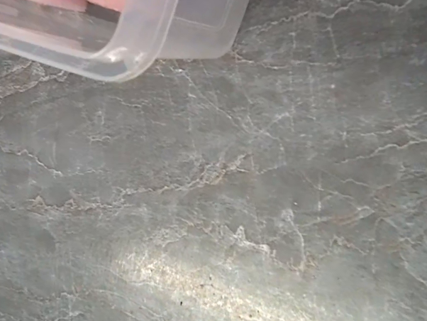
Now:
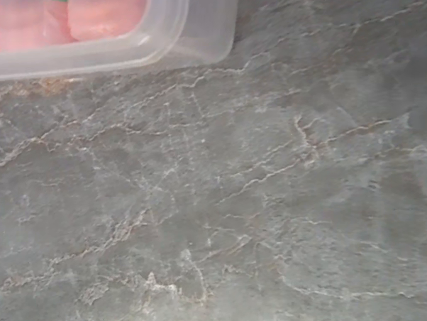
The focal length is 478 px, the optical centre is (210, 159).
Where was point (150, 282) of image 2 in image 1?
[238, 236]
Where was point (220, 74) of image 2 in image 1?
[371, 8]
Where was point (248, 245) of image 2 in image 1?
[368, 219]
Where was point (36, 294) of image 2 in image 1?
[100, 223]
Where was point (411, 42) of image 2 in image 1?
out of view
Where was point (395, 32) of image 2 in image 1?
out of view
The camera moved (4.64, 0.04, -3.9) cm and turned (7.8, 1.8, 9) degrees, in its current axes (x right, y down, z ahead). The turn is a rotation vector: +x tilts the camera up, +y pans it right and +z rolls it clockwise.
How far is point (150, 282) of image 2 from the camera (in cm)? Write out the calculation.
Same point in image 1: (238, 236)
Lens distortion: small, but non-square pixels can throw off triangulation
Estimated depth ≈ 25.8 cm
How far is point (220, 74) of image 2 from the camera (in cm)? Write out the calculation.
Same point in image 1: (371, 8)
Lens distortion: small, but non-square pixels can throw off triangulation
Estimated depth ≈ 24.1 cm
